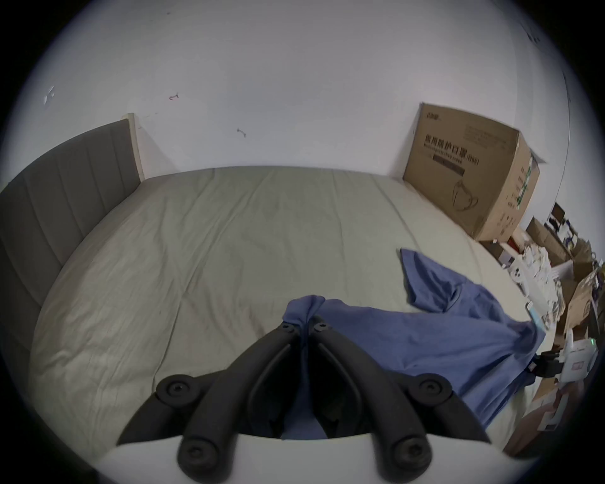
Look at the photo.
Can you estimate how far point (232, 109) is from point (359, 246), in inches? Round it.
roughly 31 inches
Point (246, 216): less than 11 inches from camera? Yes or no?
no
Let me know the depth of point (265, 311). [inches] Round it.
10 inches or so.
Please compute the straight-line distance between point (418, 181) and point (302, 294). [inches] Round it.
roughly 37 inches
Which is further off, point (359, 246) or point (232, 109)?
Probably point (232, 109).
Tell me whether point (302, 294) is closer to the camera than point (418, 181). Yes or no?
yes
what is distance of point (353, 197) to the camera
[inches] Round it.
Close to 24 inches.
